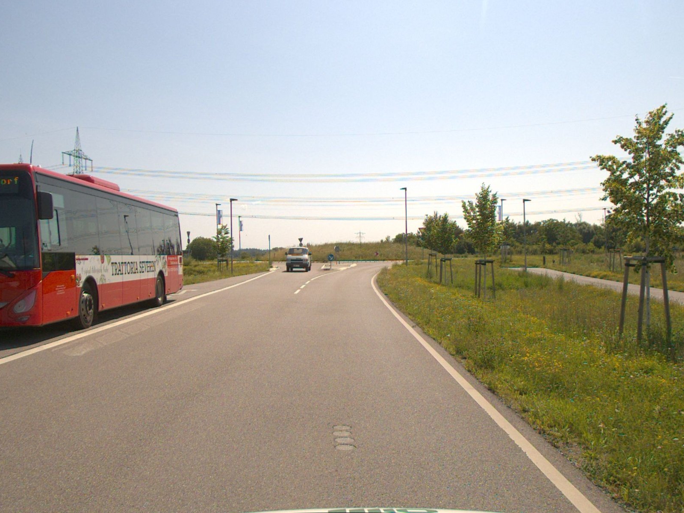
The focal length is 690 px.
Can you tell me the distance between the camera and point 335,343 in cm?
1156

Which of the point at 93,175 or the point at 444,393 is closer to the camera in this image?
the point at 444,393

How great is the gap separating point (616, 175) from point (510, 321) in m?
3.37

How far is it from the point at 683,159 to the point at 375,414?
825 centimetres

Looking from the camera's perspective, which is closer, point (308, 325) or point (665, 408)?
point (665, 408)

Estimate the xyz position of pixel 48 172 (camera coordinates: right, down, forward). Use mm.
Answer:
(-5352, -1455, 12628)

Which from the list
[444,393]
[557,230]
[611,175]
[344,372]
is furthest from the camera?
[557,230]

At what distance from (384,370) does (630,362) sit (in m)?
3.03

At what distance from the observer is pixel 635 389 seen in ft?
24.5

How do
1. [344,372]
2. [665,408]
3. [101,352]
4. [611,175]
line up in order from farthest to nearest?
1. [611,175]
2. [101,352]
3. [344,372]
4. [665,408]

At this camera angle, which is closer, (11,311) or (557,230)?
(11,311)

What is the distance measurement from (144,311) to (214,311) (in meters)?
2.02

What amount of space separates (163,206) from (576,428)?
672 inches

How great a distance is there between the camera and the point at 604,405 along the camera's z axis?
20.7 ft

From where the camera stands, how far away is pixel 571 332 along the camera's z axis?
40.4 feet

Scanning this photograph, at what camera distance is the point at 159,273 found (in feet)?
65.6

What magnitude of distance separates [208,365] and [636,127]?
8.67m

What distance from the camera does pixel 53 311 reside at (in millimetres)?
12388

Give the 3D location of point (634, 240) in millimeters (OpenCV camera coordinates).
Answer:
(5571, -286, 13118)

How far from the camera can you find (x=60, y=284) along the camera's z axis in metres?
12.7

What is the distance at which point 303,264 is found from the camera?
5633 cm

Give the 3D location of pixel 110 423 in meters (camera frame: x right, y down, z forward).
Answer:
(-2.06, 1.42, 6.17)

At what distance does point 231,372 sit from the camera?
8732mm
